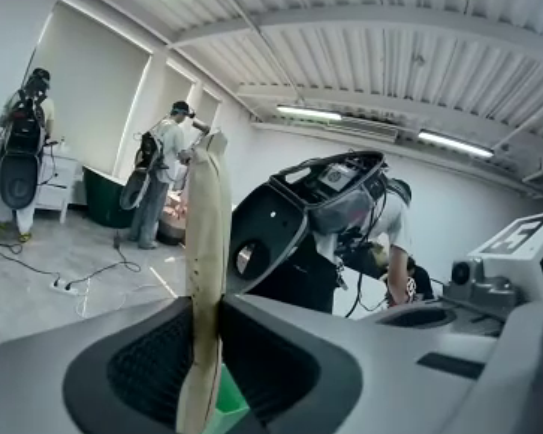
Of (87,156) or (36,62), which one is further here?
(87,156)

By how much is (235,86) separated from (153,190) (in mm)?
2914

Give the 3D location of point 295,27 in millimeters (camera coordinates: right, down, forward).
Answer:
(358, -1827, 1837)

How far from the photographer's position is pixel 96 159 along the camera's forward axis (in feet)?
7.72

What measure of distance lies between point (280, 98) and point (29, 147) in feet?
12.54

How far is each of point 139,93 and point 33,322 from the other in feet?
10.18

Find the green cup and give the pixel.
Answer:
(232,403)

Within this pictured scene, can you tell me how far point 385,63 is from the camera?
2.35m

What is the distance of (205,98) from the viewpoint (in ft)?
12.44

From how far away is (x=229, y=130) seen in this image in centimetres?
453.4

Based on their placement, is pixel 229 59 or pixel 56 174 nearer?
pixel 56 174

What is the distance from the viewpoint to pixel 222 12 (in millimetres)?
1924

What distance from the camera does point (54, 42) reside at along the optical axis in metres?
1.24

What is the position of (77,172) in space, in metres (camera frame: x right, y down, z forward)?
(-2.261, -0.481, 1.963)

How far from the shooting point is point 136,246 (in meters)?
2.18

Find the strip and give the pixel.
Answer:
[205, 244]

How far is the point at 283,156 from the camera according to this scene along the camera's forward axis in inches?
191.89

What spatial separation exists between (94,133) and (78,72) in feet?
2.76

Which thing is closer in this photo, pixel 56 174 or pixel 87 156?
pixel 56 174
